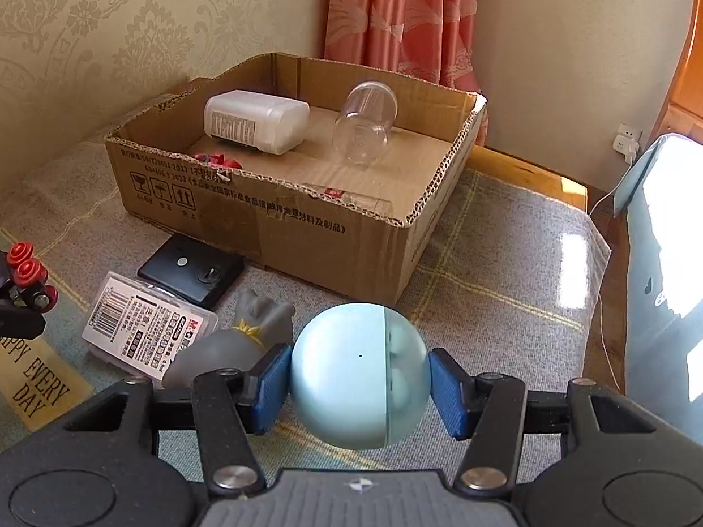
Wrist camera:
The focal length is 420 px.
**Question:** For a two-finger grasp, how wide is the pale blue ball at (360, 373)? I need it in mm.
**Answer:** Best guess: 44 mm.

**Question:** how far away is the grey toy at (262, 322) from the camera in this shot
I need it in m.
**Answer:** Estimated at 0.220 m.

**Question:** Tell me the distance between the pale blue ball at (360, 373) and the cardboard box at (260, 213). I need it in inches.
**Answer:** Around 6.4 in.

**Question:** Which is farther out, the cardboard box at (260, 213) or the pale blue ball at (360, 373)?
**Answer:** The cardboard box sits farther back.

